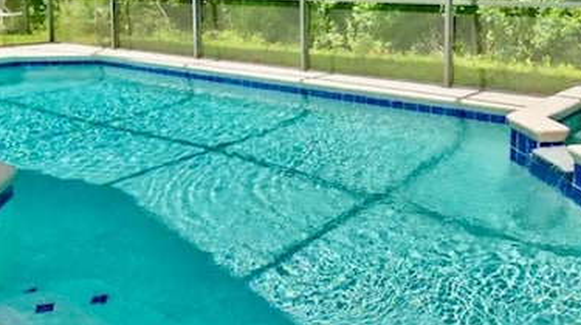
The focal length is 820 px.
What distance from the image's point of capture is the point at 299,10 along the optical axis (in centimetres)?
1023

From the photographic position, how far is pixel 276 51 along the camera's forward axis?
10.7 m

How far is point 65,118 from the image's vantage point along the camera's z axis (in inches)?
334

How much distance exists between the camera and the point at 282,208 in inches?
207

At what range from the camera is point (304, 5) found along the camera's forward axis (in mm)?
10053

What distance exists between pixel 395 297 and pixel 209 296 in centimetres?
87

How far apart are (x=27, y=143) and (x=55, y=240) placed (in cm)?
285

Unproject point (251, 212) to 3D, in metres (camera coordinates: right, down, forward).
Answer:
(-0.24, 0.31, 5.16)

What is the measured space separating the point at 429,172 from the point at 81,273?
114 inches

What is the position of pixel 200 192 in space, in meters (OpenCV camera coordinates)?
(-0.61, 0.21, 5.64)

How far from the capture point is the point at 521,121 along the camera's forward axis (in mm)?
6282

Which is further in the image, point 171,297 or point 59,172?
point 59,172

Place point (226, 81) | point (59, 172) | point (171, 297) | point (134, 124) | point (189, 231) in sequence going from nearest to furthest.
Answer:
point (171, 297) < point (189, 231) < point (59, 172) < point (134, 124) < point (226, 81)

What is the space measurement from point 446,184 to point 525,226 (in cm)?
103

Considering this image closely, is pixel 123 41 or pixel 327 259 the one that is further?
pixel 123 41

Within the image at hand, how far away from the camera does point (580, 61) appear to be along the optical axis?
8.07 m

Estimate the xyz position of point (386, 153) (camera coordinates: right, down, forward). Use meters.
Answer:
(0.79, -0.07, 6.77)

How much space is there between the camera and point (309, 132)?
7664 millimetres

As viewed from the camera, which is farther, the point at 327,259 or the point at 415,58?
the point at 415,58

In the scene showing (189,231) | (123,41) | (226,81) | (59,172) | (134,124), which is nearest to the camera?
(189,231)

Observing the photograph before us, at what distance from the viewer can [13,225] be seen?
4905mm

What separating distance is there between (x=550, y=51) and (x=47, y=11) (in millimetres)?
8832

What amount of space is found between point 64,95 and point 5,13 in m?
4.48
